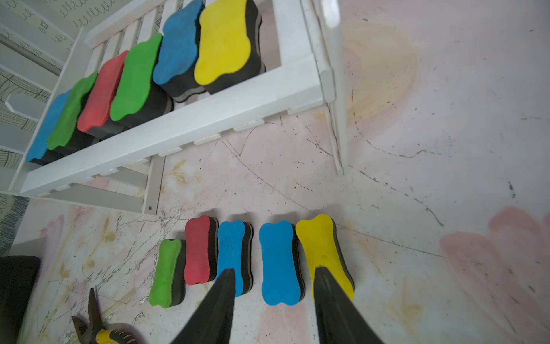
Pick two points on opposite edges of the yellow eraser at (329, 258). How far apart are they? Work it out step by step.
Physical size ≈ 3.3 cm
Opposite edges: (308, 266), (342, 255)
Size in pixels = √((342 − 308)² + (266 − 255)²) = 36 px
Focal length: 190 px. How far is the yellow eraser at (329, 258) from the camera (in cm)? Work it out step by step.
Depth = focal length × physical size / size in pixels = 190 × 3.3 / 36 = 17.4 cm
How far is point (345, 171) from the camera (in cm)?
20.2
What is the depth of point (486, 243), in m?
0.154
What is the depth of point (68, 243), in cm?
36.4
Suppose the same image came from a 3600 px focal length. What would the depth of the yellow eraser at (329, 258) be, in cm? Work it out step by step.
Depth = focal length × physical size / size in pixels = 3600 × 3.3 / 36 = 330.0 cm
